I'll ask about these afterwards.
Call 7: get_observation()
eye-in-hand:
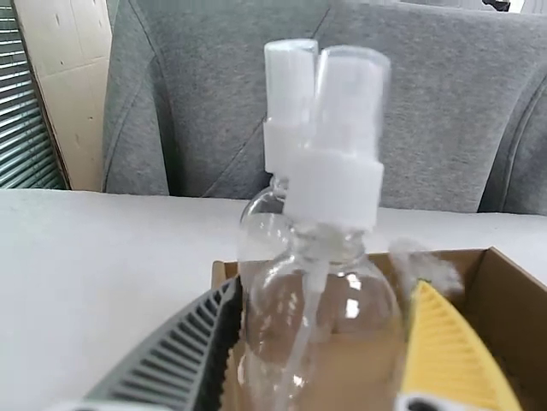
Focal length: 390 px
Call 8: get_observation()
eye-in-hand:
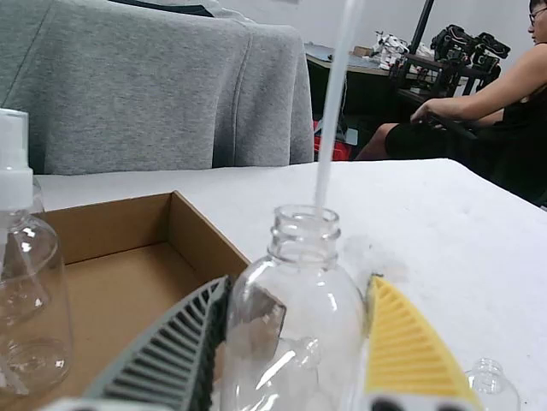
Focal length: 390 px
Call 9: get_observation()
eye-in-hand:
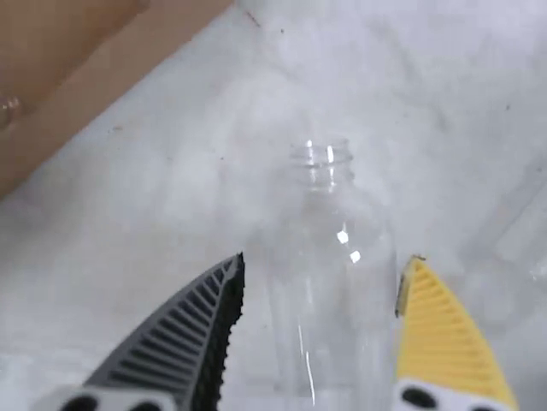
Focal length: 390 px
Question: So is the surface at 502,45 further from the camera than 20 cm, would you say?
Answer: no

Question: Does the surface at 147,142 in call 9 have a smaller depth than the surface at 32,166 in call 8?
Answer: yes

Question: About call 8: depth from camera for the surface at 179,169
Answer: 47.9 cm

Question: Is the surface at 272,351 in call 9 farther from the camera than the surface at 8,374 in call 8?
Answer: no

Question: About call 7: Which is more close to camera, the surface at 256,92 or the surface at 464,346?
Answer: the surface at 464,346

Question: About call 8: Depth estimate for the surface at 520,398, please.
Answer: 26.8 cm

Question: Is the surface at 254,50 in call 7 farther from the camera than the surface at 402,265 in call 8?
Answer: no

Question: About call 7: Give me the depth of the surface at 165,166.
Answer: 39.1 cm

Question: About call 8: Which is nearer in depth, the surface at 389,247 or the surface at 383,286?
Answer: the surface at 383,286

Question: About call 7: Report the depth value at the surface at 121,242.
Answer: 28.3 cm

